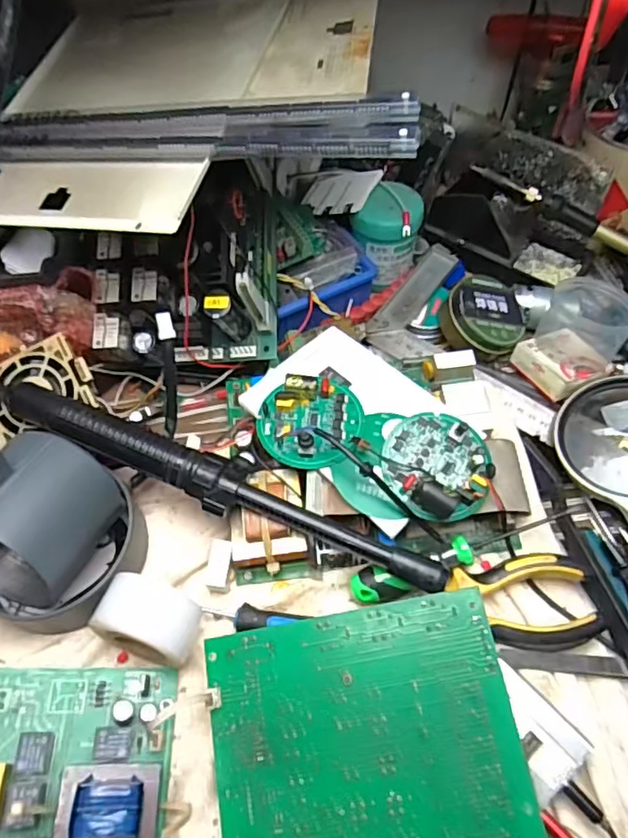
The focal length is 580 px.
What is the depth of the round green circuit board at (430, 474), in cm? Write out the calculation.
Edge pixels: (381, 467), (494, 467)
Physical span: about 7.3 cm
Span in the image = 494 - 381 = 113 px
Distance = focal length * physical span / span in the image = 580 * 7.3 / 113 = 37.5 cm
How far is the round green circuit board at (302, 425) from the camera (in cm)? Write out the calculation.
Edge pixels: (255, 422), (362, 422)
Physical span: about 7.2 cm
Span in the image = 362 - 255 = 107 px
Distance = focal length * physical span / span in the image = 580 * 7.2 / 107 = 39.0 cm
